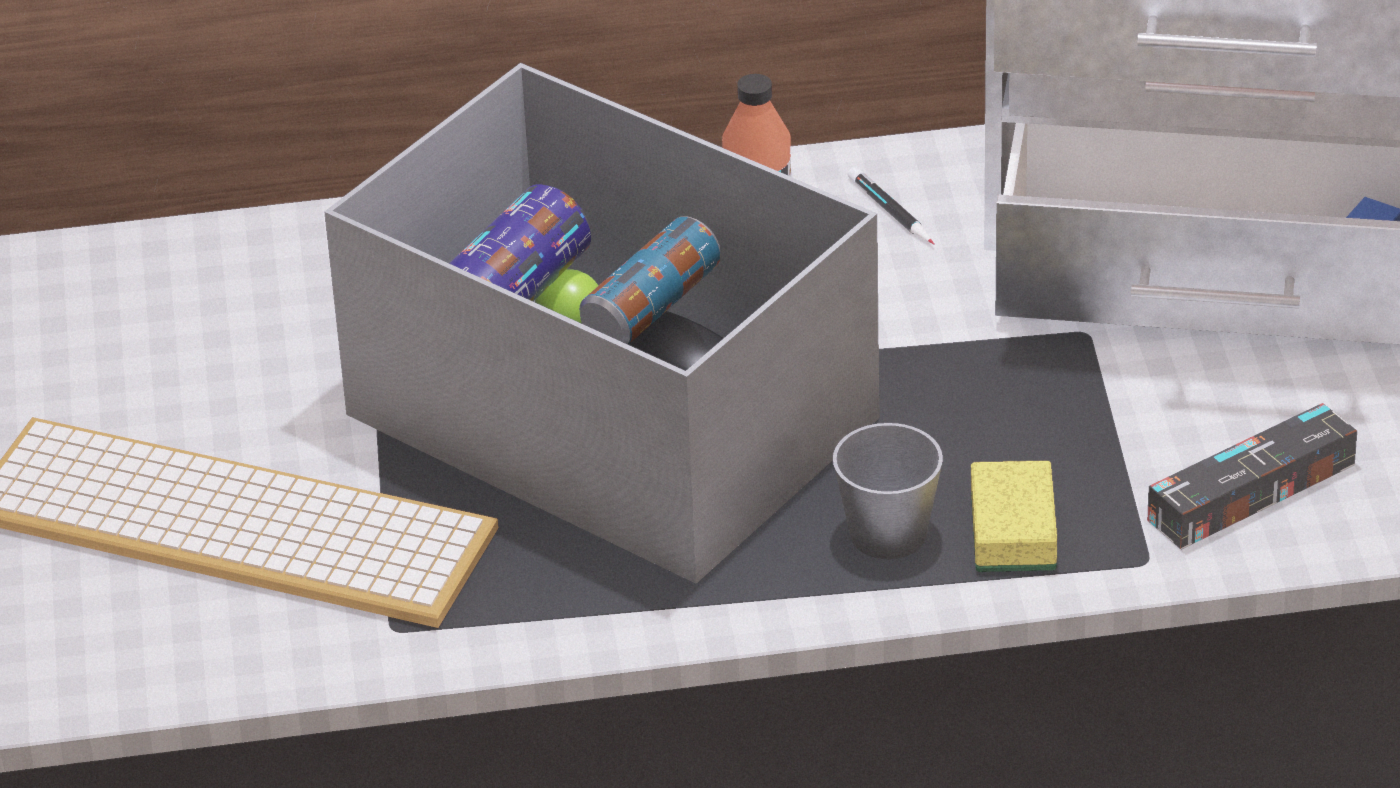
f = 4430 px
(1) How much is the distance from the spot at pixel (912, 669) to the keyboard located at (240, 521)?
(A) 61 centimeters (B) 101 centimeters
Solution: (B) 101 centimeters
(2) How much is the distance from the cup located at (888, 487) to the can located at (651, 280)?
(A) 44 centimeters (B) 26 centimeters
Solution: (B) 26 centimeters
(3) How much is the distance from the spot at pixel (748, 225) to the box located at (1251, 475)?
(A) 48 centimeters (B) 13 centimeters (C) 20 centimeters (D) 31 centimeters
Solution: (A) 48 centimeters
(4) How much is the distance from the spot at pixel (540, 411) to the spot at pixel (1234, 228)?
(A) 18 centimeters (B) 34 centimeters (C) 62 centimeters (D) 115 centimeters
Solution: (C) 62 centimeters
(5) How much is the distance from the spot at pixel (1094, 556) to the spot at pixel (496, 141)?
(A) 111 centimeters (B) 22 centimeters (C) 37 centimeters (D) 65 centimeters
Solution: (D) 65 centimeters
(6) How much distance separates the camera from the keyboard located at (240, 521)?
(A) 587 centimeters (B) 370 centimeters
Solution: (B) 370 centimeters
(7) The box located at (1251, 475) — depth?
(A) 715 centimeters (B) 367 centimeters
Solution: (B) 367 centimeters
